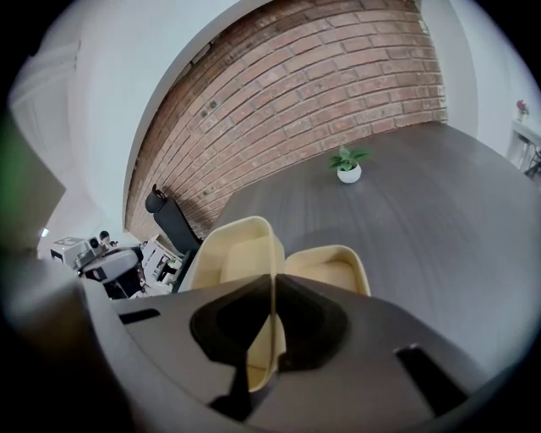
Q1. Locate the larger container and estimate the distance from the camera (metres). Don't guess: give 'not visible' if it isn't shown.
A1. (232, 249), 0.178 m

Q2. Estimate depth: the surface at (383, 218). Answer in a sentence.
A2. The estimated depth of the surface at (383, 218) from the camera is 0.203 m.

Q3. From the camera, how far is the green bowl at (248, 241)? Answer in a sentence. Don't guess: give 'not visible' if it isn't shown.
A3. not visible

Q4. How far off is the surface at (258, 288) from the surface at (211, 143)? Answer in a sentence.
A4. A string stretched from the surface at (211, 143) to the surface at (258, 288) would measure 0.735 m.

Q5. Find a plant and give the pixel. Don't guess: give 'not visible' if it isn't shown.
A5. (347, 165)

